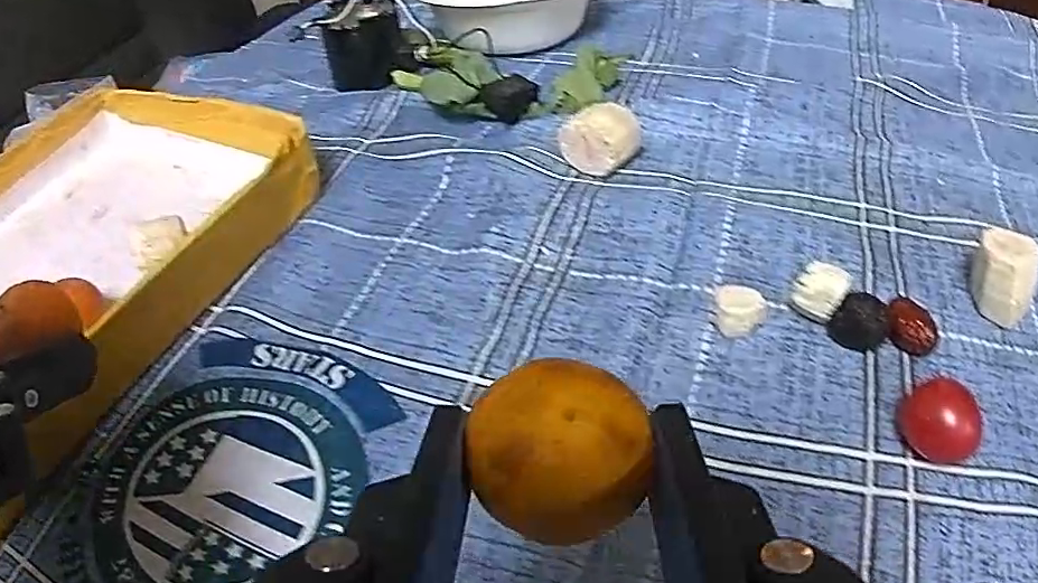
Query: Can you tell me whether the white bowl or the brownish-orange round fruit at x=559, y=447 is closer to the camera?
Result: brownish-orange round fruit
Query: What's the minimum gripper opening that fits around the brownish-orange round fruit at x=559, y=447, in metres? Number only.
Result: 0.029
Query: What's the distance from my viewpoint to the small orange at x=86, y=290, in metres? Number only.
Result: 0.257
